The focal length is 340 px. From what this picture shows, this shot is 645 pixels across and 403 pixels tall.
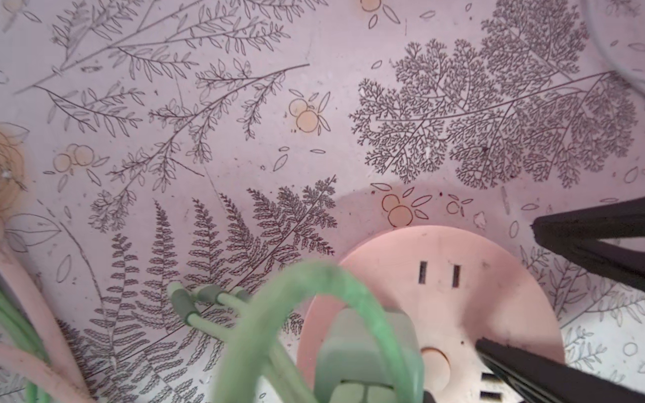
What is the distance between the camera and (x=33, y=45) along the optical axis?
181mm

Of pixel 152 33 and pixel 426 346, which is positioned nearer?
pixel 426 346

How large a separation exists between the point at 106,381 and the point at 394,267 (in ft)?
0.461

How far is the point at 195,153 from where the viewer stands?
16.6cm

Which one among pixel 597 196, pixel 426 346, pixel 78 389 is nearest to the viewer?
pixel 426 346

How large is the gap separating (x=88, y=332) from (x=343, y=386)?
14.3cm

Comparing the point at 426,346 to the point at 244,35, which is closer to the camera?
the point at 426,346

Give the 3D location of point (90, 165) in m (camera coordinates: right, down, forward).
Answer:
(-0.105, -0.015, 0.173)

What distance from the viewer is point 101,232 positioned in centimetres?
16.9

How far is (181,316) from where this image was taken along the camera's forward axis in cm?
16.1

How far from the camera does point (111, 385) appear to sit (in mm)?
164

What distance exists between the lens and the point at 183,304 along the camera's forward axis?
16.1cm

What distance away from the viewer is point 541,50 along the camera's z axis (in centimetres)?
14.7

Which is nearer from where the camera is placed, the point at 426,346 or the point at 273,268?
the point at 426,346

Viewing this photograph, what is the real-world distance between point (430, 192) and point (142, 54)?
0.147m

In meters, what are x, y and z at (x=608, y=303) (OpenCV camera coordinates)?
(0.130, 0.043, 0.134)

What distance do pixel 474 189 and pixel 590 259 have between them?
52 mm

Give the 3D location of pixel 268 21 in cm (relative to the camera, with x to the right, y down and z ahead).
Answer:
(-2.4, -7.9, 16.6)

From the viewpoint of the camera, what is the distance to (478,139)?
148 millimetres

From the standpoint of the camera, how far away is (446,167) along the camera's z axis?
149 mm

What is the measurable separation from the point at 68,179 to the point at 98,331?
0.219 feet

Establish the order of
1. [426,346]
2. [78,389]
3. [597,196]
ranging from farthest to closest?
[78,389], [597,196], [426,346]

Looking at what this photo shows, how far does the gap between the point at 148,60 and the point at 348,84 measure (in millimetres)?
95
